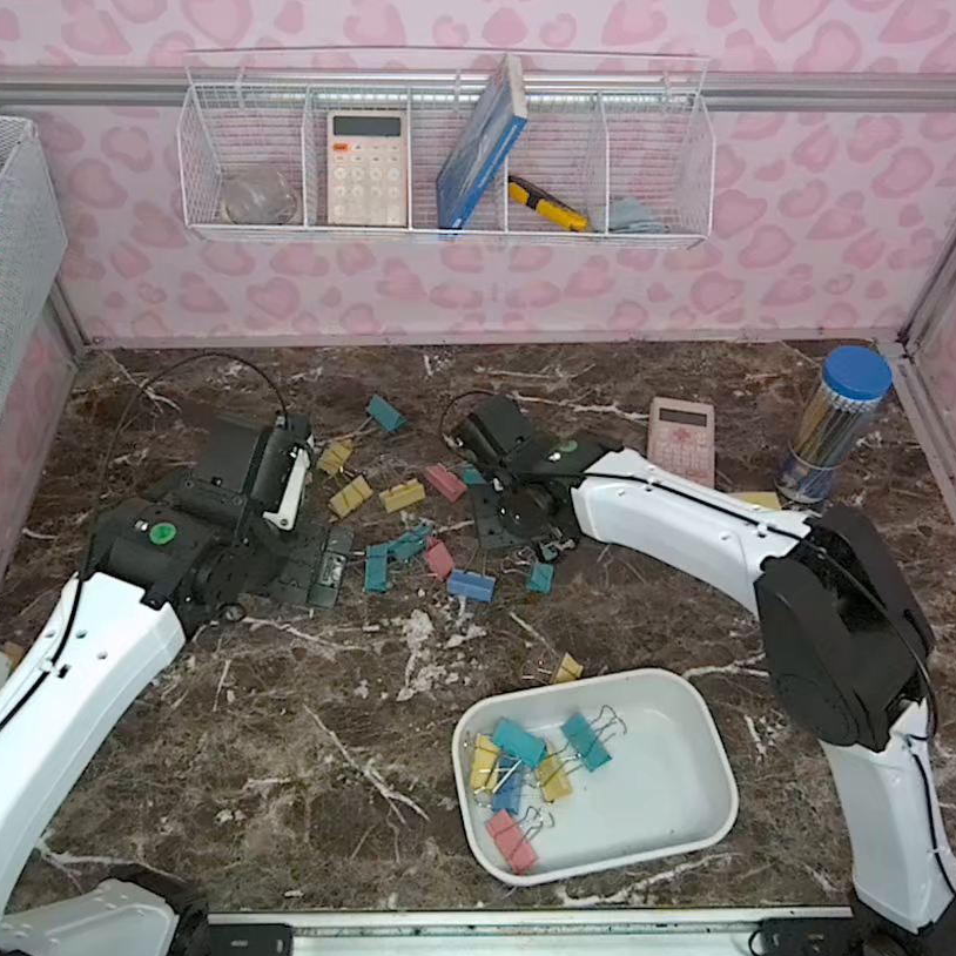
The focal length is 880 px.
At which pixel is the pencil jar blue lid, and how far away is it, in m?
(855, 378), 0.927 m
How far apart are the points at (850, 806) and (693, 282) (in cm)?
74.8
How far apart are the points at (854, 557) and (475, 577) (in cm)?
50.4
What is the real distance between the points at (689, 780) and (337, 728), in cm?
34.9
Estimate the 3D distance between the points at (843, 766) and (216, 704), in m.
0.60
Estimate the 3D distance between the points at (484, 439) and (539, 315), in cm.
50.0
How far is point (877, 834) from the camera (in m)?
0.61
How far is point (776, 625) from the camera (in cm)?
53.7
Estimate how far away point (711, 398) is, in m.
1.17
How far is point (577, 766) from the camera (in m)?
0.86
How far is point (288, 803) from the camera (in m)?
0.84
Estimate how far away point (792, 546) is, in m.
0.56
